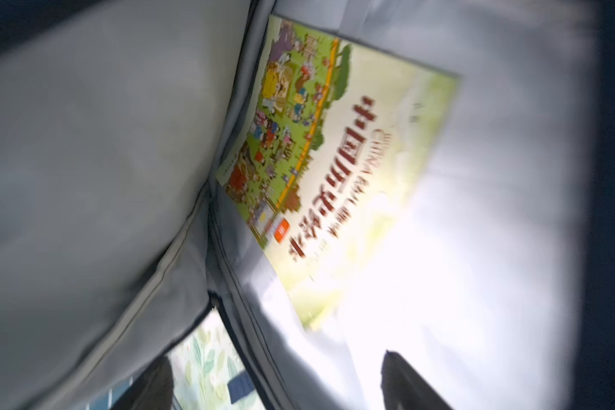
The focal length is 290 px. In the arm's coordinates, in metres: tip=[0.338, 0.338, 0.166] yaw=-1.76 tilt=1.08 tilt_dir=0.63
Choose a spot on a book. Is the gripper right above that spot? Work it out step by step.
Book: at (323, 164)
Spot straight below the gripper: (411, 329)
Gap right in the picture: about -0.039 m
Gap up in the picture: about 0.089 m
Picture right, in the arm's axes = (cos(yaw), sin(yaw)) = (cos(-1.76), sin(-1.76)) = (-0.188, -0.982)
Picture up, in the arm's axes = (-sin(yaw), cos(yaw)) = (0.982, -0.188)
Move = gap right * picture right + gap up * picture up = -0.039 * (-0.188, -0.982) + 0.089 * (0.982, -0.188) = (0.095, 0.022) m
Target = tip + move = (0.338, 0.338) + (0.095, 0.022) = (0.433, 0.360) m
Distance to move = sqrt(0.095^2 + 0.022^2) = 0.098 m
Lined up (within 0.02 m)? 0.098 >= 0.02, so no
